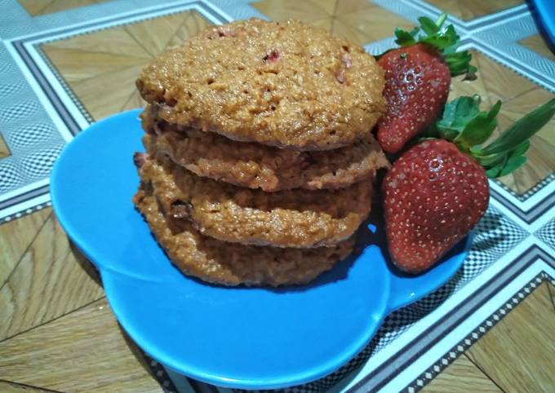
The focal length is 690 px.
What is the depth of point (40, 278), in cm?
22.6
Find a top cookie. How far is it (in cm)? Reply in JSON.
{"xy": [268, 85], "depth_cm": 19.6}
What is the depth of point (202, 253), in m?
0.21
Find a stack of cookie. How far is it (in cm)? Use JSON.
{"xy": [259, 152], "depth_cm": 19.8}
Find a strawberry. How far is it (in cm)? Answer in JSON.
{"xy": [419, 81], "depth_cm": 21.7}
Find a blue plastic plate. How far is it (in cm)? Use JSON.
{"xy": [220, 312], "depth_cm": 20.7}
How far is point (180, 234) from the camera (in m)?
0.22
